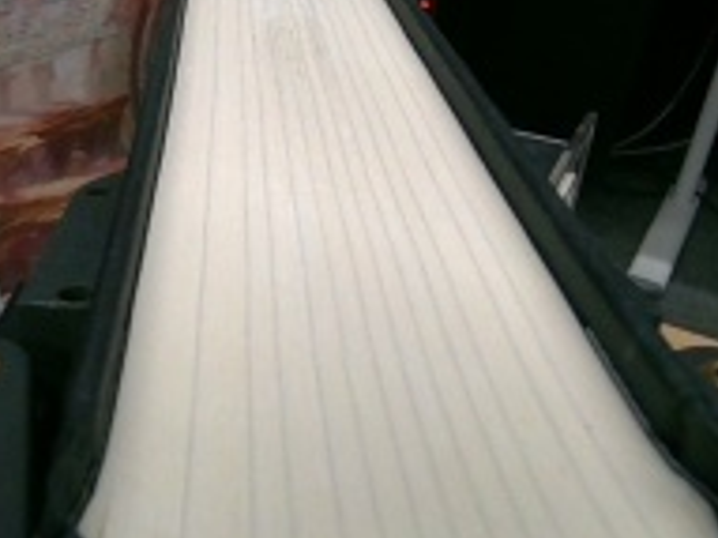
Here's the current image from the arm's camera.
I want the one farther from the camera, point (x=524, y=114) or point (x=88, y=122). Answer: point (x=524, y=114)
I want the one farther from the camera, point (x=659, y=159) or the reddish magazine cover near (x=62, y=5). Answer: point (x=659, y=159)
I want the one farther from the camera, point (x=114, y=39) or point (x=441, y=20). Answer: point (x=441, y=20)
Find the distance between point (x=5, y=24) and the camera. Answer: ~24.8 centimetres
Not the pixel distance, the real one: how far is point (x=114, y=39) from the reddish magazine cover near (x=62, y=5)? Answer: ~2.4 centimetres
